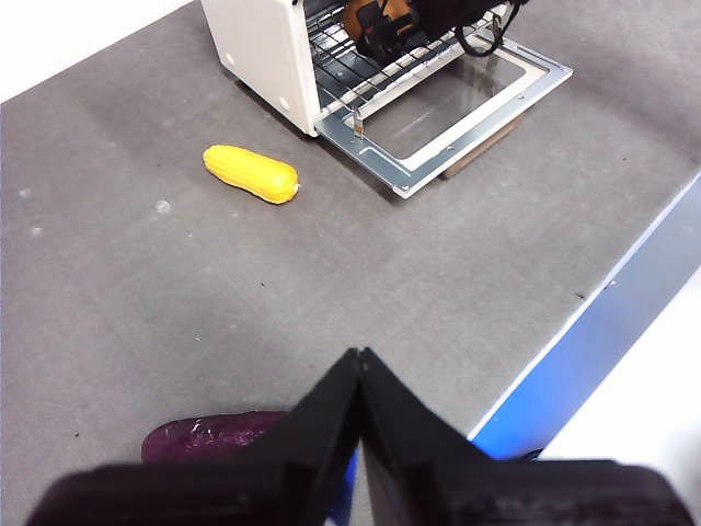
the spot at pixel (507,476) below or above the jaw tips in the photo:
Below.
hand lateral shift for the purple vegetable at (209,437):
122 mm to the left.
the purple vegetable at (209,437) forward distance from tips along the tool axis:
226 mm.
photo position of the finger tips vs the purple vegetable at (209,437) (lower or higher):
Higher.
